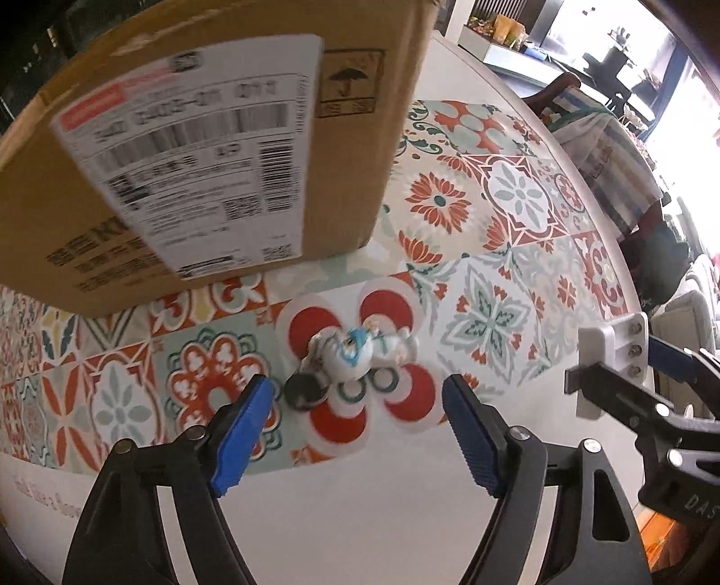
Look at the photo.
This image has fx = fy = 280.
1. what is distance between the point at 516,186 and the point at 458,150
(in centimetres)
approximately 6.4 centimetres
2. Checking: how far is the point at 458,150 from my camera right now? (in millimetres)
approximately 212 millimetres
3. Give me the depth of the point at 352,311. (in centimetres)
approximately 16.6 centimetres
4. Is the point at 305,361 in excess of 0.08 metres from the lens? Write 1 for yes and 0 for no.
1
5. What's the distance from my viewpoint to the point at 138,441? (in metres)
approximately 0.129 metres
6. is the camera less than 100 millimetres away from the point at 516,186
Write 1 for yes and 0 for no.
0
